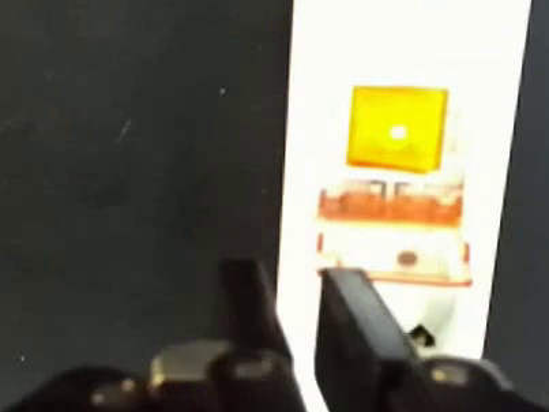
please estimate depth for the orange cover at <397, 239>
(Unit: meters) Answer: 0.245
Determine the distance from the orange cover at <397, 239> to point <132, 348>. (Unit: meters) Answer: 0.099
What is the distance between the camera and point <247, 217>? (Unit: meters) Answer: 0.287
